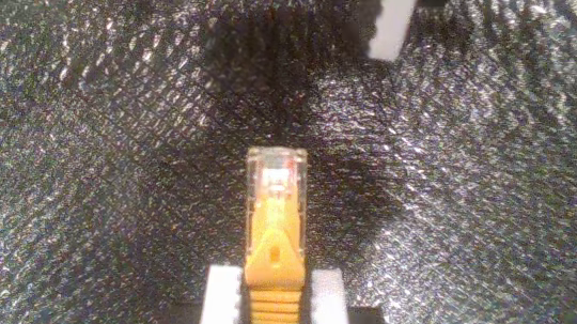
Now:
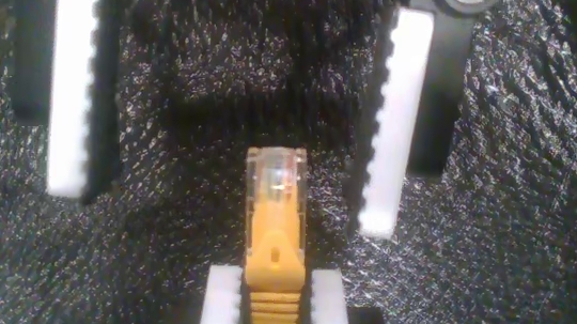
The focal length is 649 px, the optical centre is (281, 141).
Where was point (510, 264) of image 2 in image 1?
[544, 216]
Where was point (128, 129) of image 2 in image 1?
[108, 50]
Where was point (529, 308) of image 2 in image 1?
[562, 267]
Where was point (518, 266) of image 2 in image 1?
[553, 219]
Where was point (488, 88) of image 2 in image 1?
[534, 9]
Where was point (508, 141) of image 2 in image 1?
[552, 74]
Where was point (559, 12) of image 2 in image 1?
out of view
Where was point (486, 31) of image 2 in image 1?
out of view
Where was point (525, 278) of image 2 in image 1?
[560, 233]
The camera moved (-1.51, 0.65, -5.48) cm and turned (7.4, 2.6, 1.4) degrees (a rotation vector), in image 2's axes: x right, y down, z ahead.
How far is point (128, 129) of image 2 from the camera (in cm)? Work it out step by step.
In image 1: (108, 50)
Lens distortion: small
With the camera's turn undone = (108, 50) rotated by (-7.4, -2.6, -1.4) degrees = (77, 138)
Disparity in x = 77 − 128 = -51 px
Pixels from centre = 77 − 281 = -204 px
Depth = (focal length × move right − pixels from centre × move ahead) ÷ disparity = (649 × (-1.51) − (-204) × (-5.48)) ÷ (-51) = (-979.99 − 1117.92) ÷ (-51) = -2097.91 ÷ (-51) = 41.1 cm
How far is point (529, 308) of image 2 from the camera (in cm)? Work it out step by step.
In image 1: (562, 267)
Lens distortion: small
With the camera's turn undone = (562, 267) rotated by (-7.4, -2.6, -1.4) degrees = (540, 347)
Disparity in y = 347 − 308 = 39 px
Pixels from centre = 347 − 141 = 206 px
Depth = (focal length × move down − pixels from centre × move ahead) ÷ disparity = (649 × 0.65 − 206 × (-5.48)) ÷ 39 = (421.85 − (-1128.88)) ÷ 39 = 1550.73 ÷ 39 = 39.8 cm
